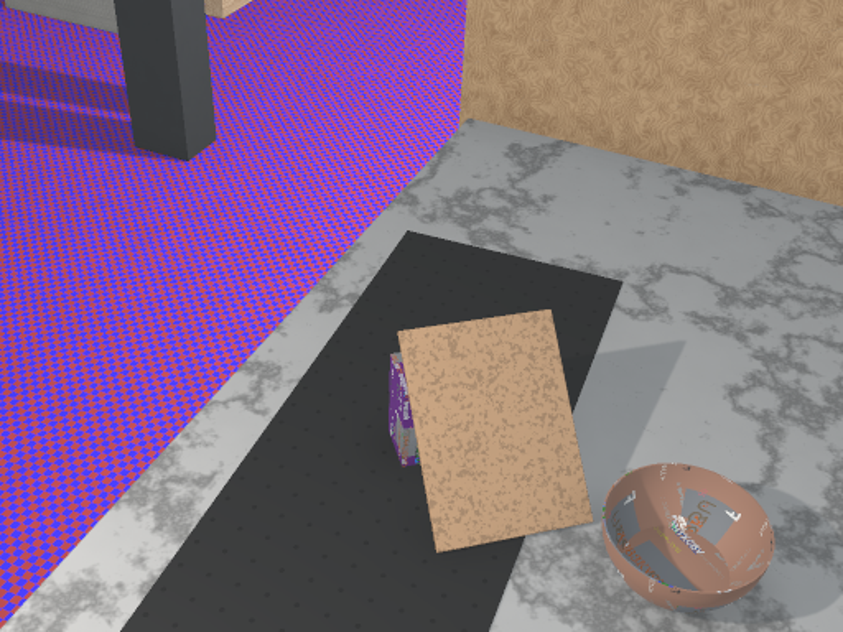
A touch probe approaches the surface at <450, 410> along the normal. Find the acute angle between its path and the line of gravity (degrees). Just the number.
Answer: 42
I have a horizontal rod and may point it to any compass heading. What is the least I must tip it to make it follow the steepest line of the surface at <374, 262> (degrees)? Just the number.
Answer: 2
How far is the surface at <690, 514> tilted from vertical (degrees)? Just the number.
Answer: 34
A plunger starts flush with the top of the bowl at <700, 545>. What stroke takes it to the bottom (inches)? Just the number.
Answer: 1.7
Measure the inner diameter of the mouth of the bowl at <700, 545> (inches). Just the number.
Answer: 4.3
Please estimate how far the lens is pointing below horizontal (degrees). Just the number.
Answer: 38
